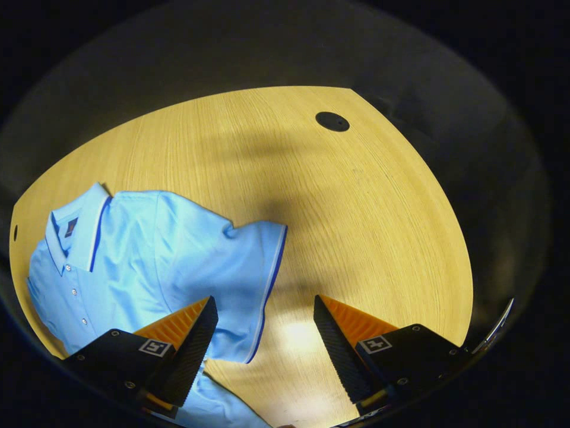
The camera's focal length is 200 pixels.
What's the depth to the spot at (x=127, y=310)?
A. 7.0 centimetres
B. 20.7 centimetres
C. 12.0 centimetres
C.
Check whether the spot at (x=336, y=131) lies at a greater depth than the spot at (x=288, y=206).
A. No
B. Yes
B.
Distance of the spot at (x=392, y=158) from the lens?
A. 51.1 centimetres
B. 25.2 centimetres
B.
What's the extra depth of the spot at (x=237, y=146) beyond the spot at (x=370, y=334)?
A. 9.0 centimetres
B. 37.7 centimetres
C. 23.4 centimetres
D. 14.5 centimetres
D.
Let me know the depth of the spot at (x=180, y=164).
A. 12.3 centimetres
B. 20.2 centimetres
B.
